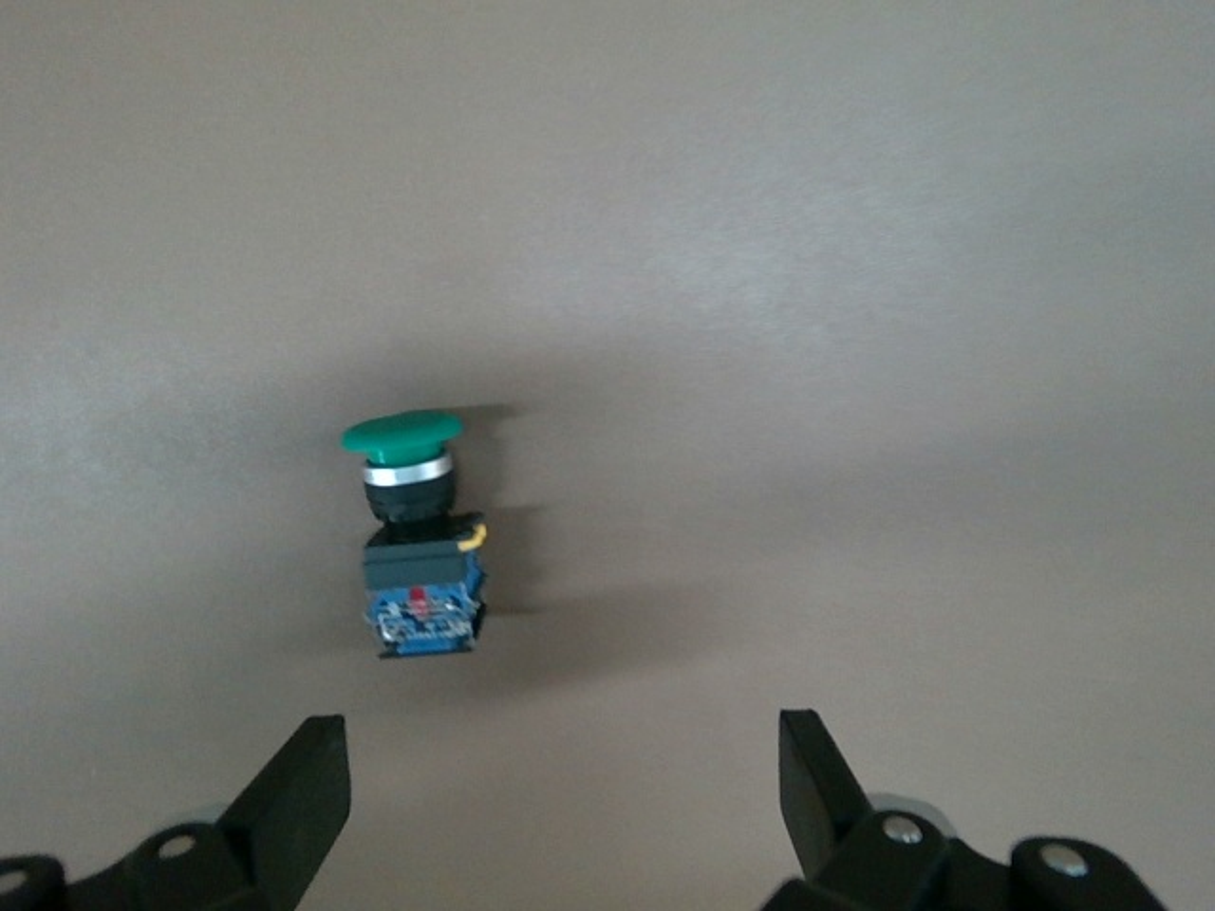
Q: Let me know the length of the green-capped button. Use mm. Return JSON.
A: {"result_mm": 37}
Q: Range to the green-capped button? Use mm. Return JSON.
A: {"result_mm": 249}
